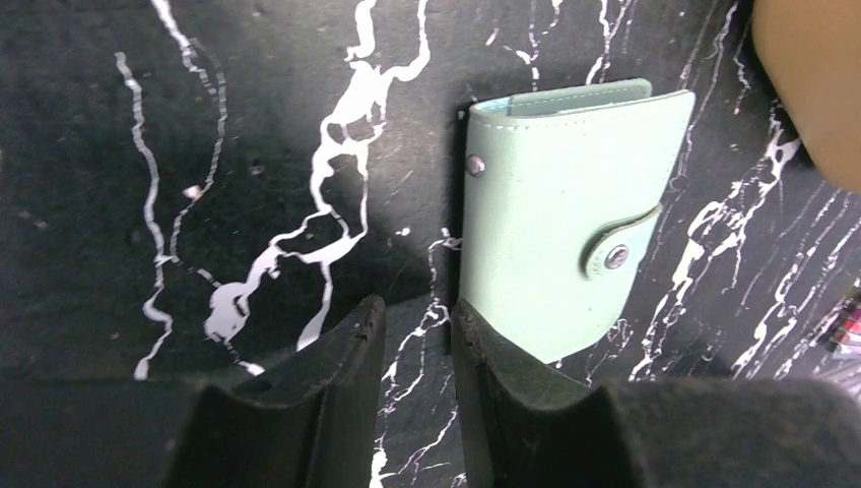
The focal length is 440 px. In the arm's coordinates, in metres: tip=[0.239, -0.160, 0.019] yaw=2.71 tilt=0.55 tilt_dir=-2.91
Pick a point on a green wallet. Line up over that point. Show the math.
Green wallet: pixel (572, 147)
Where the gripper would land: (408, 291)
Gap right in the image ≈ 0.042 m
Gap up in the image ≈ 0.052 m
Image right, in the arm's axes = (cos(yaw), sin(yaw)) = (cos(2.71), sin(2.71)) = (-0.908, 0.418)
Image up, in the arm's axes = (-sin(yaw), cos(yaw)) = (-0.418, -0.908)
Move = gap right × image right + gap up × image up = 0.042 × (-0.908, 0.418) + 0.052 × (-0.418, -0.908) = (-0.060, -0.030) m
Target = tip + move = (0.239, -0.160) + (-0.060, -0.030) = (0.179, -0.190) m
Distance to move = √((-0.060)² + (-0.030)²) = 0.067 m
Lined up before the move (within 0.02 m)? 0.067 ≥ 0.02, so no
